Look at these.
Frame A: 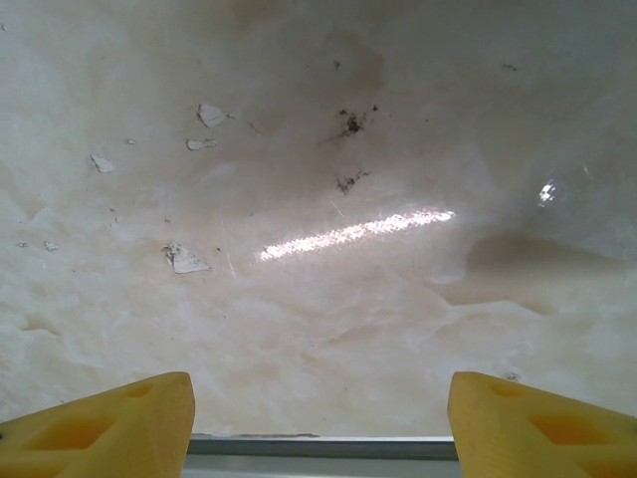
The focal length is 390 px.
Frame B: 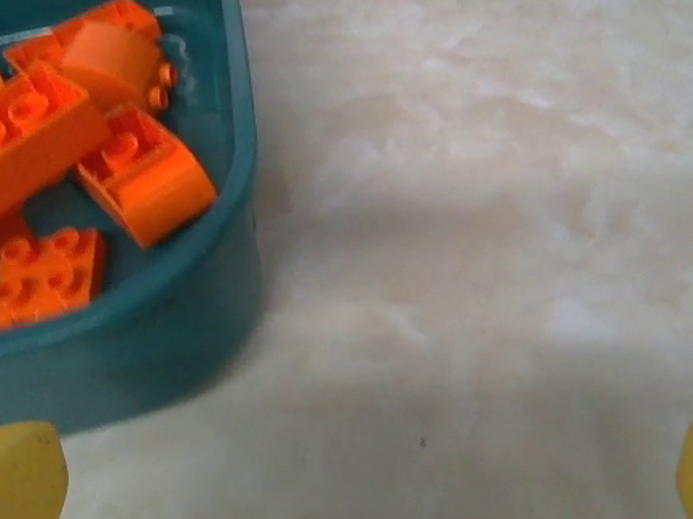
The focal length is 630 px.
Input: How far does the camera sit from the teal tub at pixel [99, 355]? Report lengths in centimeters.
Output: 13.5 centimeters
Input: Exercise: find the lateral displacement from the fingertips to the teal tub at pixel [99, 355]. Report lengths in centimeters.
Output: Left by 5.8 centimeters
